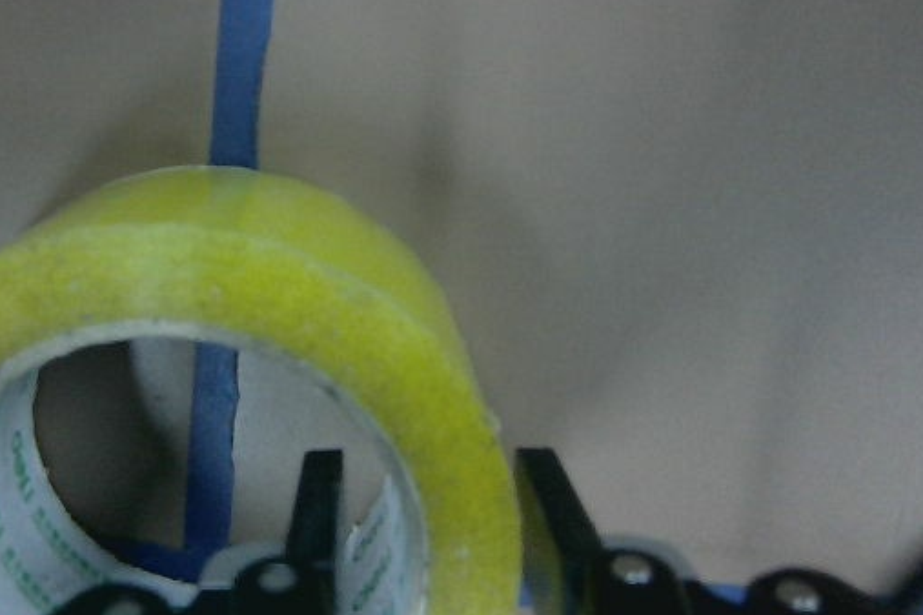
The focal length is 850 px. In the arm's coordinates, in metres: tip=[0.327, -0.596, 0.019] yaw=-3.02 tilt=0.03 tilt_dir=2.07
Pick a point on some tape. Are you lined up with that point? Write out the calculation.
Tape: at (230, 257)
Spot straight below the gripper: (429, 501)
Error right in the image ≈ -0.030 m
Error up in the image ≈ 0.055 m
Image right, in the arm's axes = (cos(yaw), sin(yaw)) = (cos(-3.02), sin(-3.02)) = (-0.993, -0.121)
Image up, in the arm's axes = (-sin(yaw), cos(yaw)) = (0.121, -0.993)
Move = error right · image right + error up · image up = -0.030 · (-0.993, -0.121) + 0.055 · (0.121, -0.993) = (0.036, -0.051) m
Goal = tip + move = (0.327, -0.596) + (0.036, -0.051) = (0.363, -0.647) m
Distance to move = √(0.036² + (-0.051)²) = 0.062 m
Lined up (within 0.02 m)? 0.062 ≥ 0.02, so no
